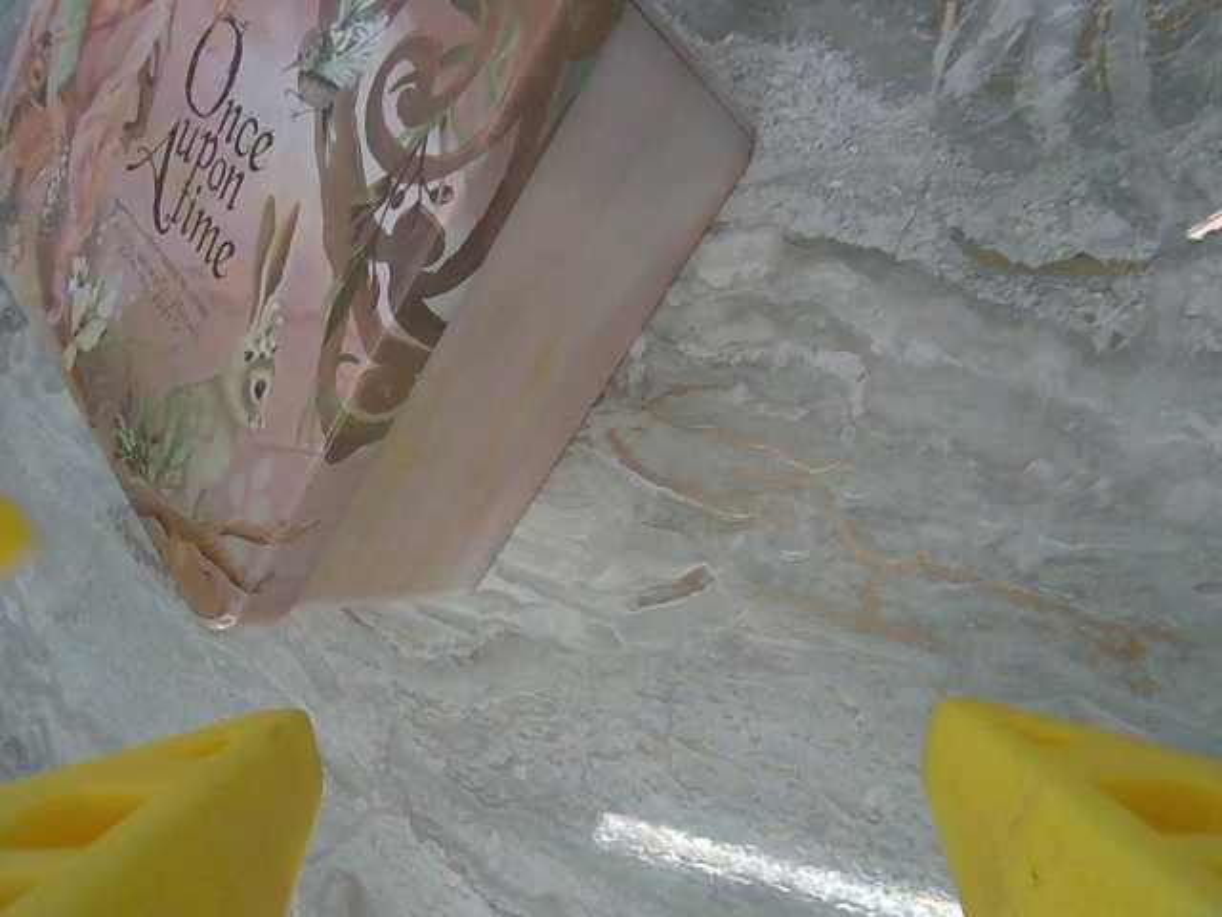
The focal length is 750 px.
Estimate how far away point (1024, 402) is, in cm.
16.0
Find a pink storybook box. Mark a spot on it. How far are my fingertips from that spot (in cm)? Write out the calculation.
Where the fingertips would meet: at (622, 741), depth ≈ 9.4 cm
Pink storybook box: at (340, 253), depth ≈ 14.5 cm
Forward = object depth − fingertip depth = 14.5 − 9.4 = 5.1 cm
Right of the fingertips ≈ -5.4 cm
Down from the fingertips ≈ -7.5 cm
Distance = √(forward² + right² + down²) = √(5.1² + (-5.4)² + (-7.5)²) = 10.6 cm
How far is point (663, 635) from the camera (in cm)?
20.5
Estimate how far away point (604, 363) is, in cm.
21.2
